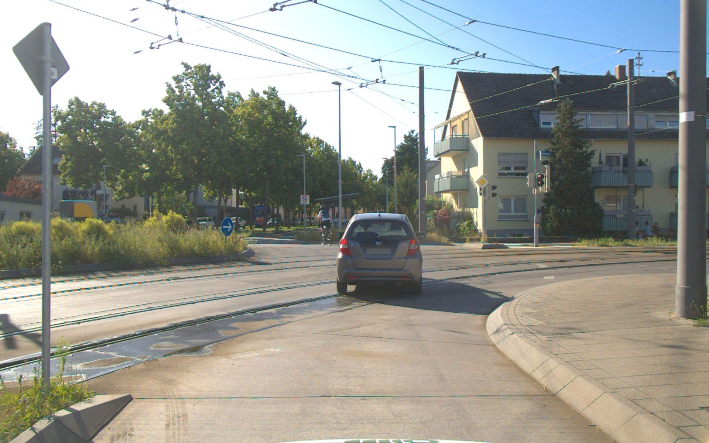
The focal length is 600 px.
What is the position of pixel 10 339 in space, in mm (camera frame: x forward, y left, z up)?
(7383, 4334, -1437)

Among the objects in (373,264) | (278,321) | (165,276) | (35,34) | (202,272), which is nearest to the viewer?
(35,34)

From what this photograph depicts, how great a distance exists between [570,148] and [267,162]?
28.0 metres

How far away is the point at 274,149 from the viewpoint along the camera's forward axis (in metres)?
55.2

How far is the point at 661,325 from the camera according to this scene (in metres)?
7.08

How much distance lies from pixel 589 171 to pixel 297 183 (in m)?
40.2

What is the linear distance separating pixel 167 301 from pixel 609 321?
23.8 feet

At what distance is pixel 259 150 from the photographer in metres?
53.0

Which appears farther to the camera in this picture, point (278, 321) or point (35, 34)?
point (278, 321)

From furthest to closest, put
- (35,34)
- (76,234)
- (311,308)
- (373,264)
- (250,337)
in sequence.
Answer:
(76,234) > (373,264) > (311,308) > (250,337) > (35,34)

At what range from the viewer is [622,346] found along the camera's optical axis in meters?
6.18

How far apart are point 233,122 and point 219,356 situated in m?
51.7

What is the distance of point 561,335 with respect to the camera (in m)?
6.96

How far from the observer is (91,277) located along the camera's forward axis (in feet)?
46.9

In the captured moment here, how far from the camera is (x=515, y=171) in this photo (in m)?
40.3

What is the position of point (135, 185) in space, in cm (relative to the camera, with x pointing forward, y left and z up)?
(6446, 2427, 333)

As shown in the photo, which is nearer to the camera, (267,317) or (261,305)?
(267,317)

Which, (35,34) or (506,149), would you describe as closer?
(35,34)

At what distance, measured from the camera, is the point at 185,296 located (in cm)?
1110

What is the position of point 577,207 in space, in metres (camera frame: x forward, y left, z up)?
(35.46, -12.92, 0.59)

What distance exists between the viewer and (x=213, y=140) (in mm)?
48039

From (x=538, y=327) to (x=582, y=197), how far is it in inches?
1212

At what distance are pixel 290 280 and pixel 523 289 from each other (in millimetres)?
5207
